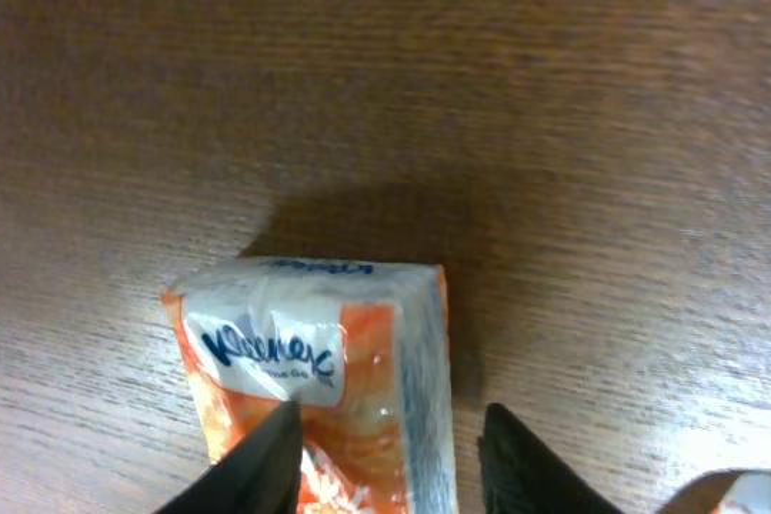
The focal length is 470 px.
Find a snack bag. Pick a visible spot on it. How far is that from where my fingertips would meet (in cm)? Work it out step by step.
Where the fingertips would meet: pixel (388, 425), depth: about 9.5 cm
Snack bag: pixel (310, 330), depth: about 7.8 cm
Ahead = object depth - fingertip depth = 7.8 - 9.5 = -1.7 cm
Right of the fingertips: about -1.3 cm
Down from the fingertips: about -2.2 cm
Straight-line distance = sqrt(ahead^2 + right^2 + down^2) = sqrt((-1.7)^2 + (-1.3)^2 + (-2.2)^2) = 3.1 cm
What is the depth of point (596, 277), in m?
0.086
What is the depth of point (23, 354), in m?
0.149
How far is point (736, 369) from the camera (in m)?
0.084
